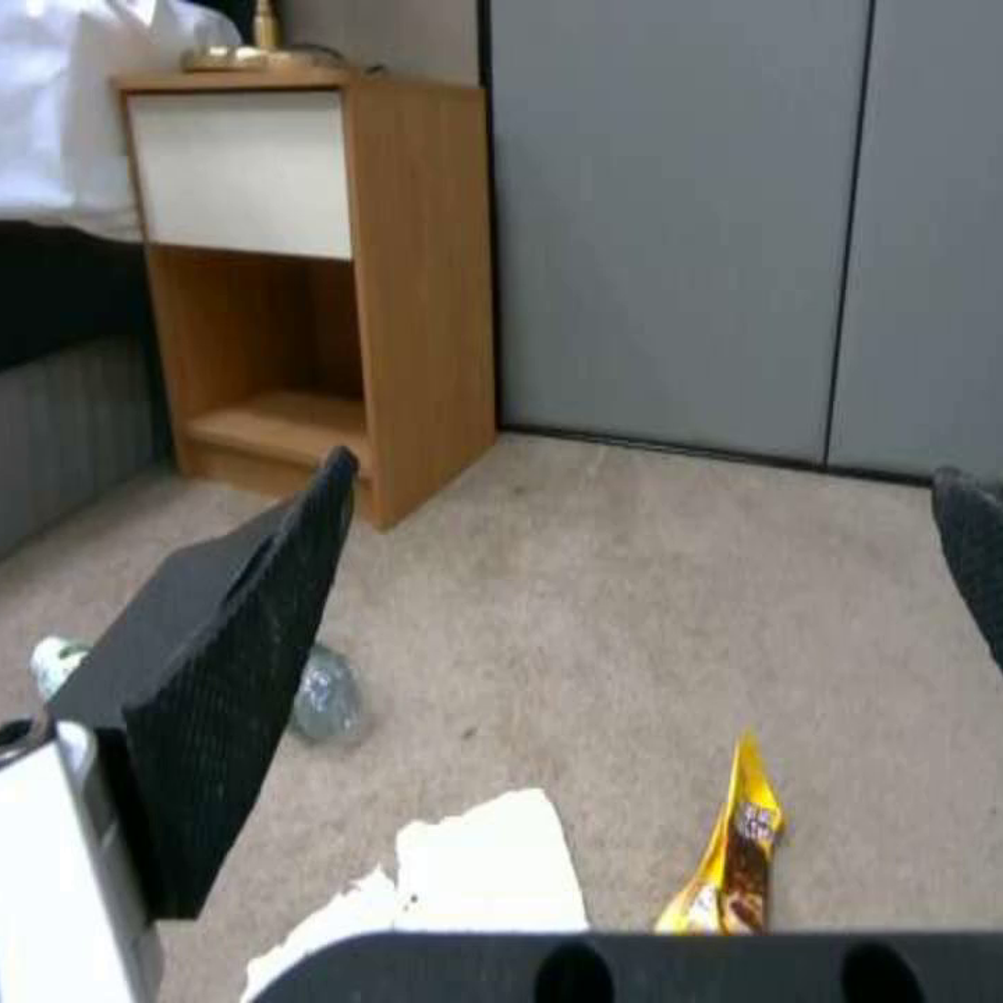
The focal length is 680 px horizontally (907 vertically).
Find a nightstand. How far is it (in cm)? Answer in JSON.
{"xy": [314, 199], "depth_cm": 82.6}
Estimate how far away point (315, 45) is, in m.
1.123
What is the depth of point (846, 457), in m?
1.095
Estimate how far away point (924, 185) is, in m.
0.958
